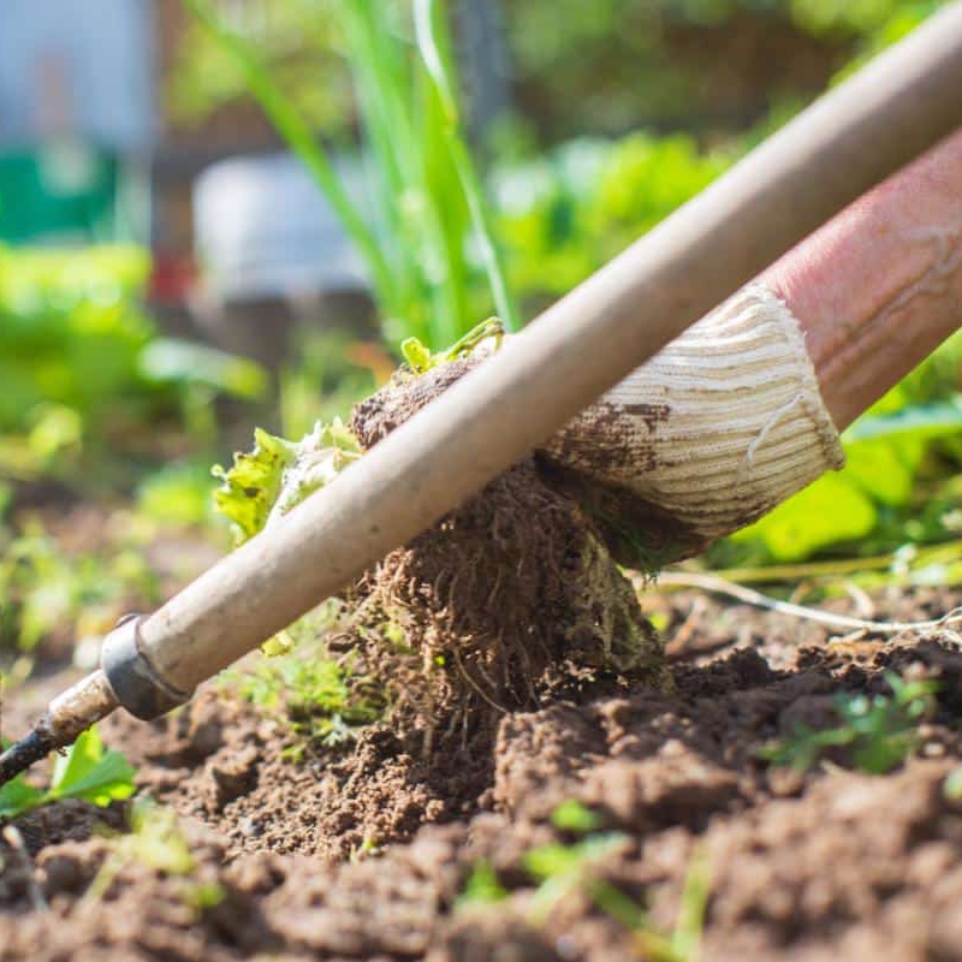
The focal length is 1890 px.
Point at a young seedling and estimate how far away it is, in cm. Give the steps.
Location: (865, 730)
Edges: (772, 764), (934, 702)
Size in pixels = √((934 − 772)² + (764 − 702)²) = 173 px
Actual size ≈ 6.1 cm
Depth = focal length × actual size ÷ size in pixels = 1890 × 6.1 ÷ 173 = 66.6 cm
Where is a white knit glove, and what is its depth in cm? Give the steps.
Location: (701, 433)
Edges: (594, 516), (805, 349)
Size in pixels = √((805 − 594)² + (516 − 349)²) = 269 px
Actual size ≈ 11.0 cm
Depth = focal length × actual size ÷ size in pixels = 1890 × 11.0 ÷ 269 = 77.3 cm
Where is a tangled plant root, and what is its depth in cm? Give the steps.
Location: (490, 592)
Edges: (385, 387), (538, 689)
Size in pixels = √((538 − 385)² + (689 − 387)²) = 339 px
Actual size ≈ 13.9 cm
Depth = focal length × actual size ÷ size in pixels = 1890 × 13.9 ÷ 339 = 77.5 cm
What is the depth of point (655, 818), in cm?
64.9
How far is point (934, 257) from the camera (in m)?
0.785
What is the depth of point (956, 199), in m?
0.787
